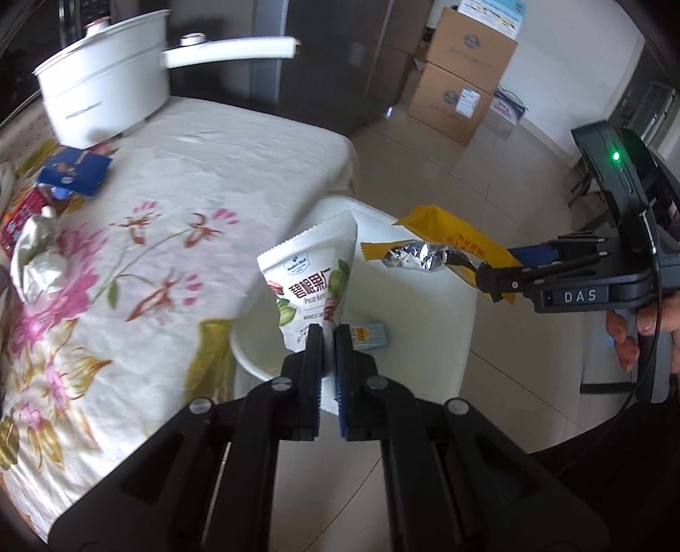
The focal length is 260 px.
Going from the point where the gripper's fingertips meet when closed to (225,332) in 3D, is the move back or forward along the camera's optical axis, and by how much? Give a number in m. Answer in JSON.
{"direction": "forward", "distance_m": 0.036}

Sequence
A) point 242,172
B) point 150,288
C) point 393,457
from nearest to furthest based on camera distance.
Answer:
point 393,457 < point 150,288 < point 242,172

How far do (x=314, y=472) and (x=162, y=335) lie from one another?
38.2cm

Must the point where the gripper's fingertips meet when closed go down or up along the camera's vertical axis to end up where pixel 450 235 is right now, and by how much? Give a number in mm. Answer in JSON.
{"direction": "up", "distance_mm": 62}

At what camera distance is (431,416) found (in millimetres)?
66

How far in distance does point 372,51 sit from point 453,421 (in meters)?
0.800

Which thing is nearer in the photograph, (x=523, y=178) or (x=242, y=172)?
(x=242, y=172)

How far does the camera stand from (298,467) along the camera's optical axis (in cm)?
35.0

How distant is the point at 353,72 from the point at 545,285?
673mm

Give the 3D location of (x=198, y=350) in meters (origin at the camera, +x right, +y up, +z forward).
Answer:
(-0.084, -0.053, 0.148)

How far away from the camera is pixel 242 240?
19.5 centimetres

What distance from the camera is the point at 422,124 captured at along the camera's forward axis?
1023 millimetres

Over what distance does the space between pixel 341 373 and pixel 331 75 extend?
0.604m

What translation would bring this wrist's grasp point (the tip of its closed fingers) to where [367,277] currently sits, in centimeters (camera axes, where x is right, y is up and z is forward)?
(6.0, 1.9, 27.0)

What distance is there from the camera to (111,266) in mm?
162

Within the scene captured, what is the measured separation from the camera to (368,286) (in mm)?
413

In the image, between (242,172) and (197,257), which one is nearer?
(197,257)

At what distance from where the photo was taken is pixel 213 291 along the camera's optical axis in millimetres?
169

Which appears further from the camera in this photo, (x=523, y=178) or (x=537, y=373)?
(x=523, y=178)

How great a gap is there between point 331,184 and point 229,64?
39.0 cm

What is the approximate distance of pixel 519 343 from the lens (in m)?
0.543

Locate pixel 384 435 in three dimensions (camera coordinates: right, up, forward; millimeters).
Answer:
(16, -49, 64)

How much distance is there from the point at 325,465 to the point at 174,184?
47.5cm

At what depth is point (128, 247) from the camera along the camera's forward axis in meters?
0.174

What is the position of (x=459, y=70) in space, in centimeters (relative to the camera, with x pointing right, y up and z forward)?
(54.2, 81.8, 75.0)

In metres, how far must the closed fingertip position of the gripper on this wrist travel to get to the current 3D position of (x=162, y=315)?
0.117

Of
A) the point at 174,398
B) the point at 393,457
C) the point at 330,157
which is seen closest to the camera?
the point at 393,457
